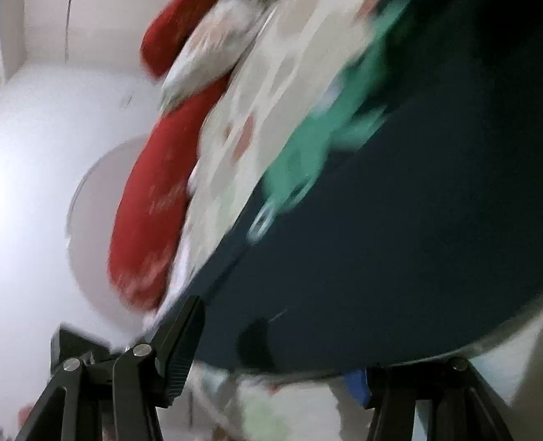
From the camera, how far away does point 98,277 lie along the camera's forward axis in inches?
49.94

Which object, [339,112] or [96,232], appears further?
[96,232]

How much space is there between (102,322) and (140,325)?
24.7cm

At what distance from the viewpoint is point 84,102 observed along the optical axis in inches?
62.98

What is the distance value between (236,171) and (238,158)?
0.026 meters

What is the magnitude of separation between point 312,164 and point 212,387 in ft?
0.945

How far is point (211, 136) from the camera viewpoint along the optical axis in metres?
0.605

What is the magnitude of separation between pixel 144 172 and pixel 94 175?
111.4 centimetres

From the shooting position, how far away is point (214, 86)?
2.230 ft

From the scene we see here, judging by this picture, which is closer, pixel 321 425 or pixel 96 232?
pixel 321 425

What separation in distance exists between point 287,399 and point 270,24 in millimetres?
598

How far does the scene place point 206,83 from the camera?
658 millimetres

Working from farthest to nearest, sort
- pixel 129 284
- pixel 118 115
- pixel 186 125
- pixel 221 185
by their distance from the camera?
pixel 118 115, pixel 129 284, pixel 186 125, pixel 221 185

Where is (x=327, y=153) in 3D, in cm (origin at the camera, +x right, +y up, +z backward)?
(3.4, 4.0, -14.6)

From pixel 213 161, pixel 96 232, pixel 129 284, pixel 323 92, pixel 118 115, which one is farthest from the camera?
pixel 118 115

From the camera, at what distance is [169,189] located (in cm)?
74.7

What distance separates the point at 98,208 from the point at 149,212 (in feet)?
3.293

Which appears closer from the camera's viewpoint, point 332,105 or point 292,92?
point 332,105

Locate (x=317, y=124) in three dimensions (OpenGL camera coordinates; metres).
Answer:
(0.030, 0.062, -0.156)

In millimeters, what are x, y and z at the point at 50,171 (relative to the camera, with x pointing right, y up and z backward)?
(-1590, 386, -1305)

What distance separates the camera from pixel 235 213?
32.3 centimetres

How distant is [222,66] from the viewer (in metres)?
0.612

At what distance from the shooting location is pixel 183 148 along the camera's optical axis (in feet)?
2.362
